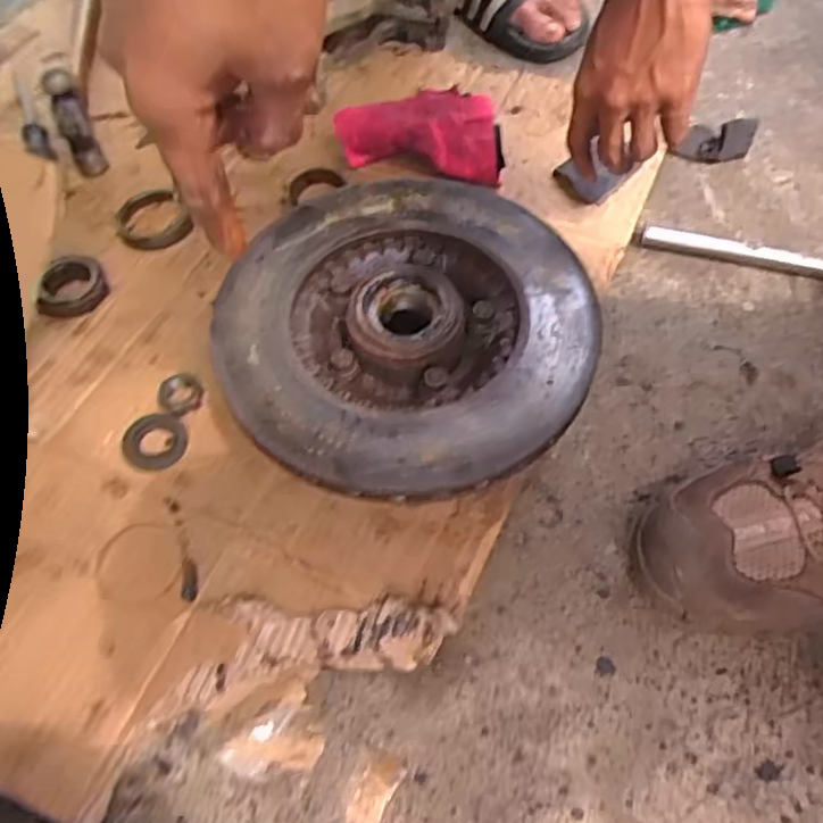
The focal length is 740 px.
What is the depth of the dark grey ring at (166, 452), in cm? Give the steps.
Edges: (121, 442), (188, 442)
True size ≈ 4.8 cm
Size in the image = 188 - 121 = 67 px
Distance from the camera = focal length × true size / size in the image = 740 × 4.8 / 67 = 53.0 cm
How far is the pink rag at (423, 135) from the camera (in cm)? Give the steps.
Edges: (332, 118), (501, 141)
True size ≈ 15.0 cm
Size in the image = √((501 - 332)² + (141 - 118)²) = 171 px
Distance from the camera = focal length × true size / size in the image = 740 × 15.0 / 171 = 64.9 cm
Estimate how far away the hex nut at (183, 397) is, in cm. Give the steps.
Edges: (156, 394), (204, 394)
True size ≈ 3.5 cm
Size in the image = 204 - 156 = 48 px
Distance from the camera = focal length × true size / size in the image = 740 × 3.5 / 48 = 54.0 cm
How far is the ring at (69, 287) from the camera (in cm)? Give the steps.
Edges: (39, 287), (110, 287)
True size ≈ 5.7 cm
Size in the image = 110 - 39 = 71 px
Distance from the camera = focal length × true size / size in the image = 740 × 5.7 / 71 = 59.4 cm
